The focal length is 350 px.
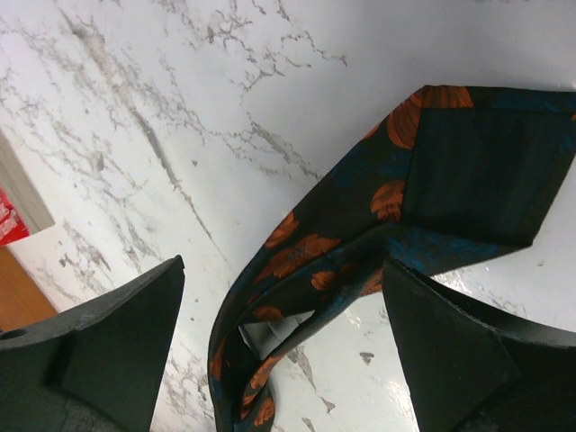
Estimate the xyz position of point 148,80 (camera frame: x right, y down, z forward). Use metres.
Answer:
(-0.077, -0.077, 0.197)

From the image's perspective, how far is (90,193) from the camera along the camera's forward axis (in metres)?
0.270

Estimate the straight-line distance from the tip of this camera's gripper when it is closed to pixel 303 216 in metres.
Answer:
0.032

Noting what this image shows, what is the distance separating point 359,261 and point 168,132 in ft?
0.430

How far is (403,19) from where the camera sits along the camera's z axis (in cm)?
12.8

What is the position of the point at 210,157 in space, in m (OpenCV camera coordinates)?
(-0.043, -0.034, 0.198)

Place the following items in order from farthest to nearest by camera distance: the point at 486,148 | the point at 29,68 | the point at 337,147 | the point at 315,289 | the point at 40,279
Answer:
1. the point at 40,279
2. the point at 29,68
3. the point at 315,289
4. the point at 337,147
5. the point at 486,148

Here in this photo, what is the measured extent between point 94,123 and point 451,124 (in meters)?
0.219

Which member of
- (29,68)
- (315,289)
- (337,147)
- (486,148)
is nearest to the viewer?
(486,148)

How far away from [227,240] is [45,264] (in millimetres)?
261

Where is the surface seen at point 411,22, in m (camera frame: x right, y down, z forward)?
(0.046, -0.071, 0.128)

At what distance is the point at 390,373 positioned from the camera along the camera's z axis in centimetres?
20.2

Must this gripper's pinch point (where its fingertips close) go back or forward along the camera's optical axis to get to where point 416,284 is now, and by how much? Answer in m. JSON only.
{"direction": "back", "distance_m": 0.038}

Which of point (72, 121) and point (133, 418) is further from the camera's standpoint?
point (72, 121)

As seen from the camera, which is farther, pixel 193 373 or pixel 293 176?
pixel 193 373

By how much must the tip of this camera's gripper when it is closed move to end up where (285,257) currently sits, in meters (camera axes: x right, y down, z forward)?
(0.002, 0.001, 0.035)

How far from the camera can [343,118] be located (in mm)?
154

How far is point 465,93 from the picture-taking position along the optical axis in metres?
0.127

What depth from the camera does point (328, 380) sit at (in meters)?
0.230

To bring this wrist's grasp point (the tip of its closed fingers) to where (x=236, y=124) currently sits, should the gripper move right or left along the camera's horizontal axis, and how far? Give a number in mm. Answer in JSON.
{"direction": "left", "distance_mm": 24}

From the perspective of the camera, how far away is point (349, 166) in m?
0.153

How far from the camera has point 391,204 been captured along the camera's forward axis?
0.156 m

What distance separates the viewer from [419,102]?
0.439ft

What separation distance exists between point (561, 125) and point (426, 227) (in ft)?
0.195

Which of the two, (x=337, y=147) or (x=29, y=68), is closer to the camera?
(x=337, y=147)

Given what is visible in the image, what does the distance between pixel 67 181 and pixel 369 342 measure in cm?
25.7

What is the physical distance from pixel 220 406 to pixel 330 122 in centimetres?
17.6
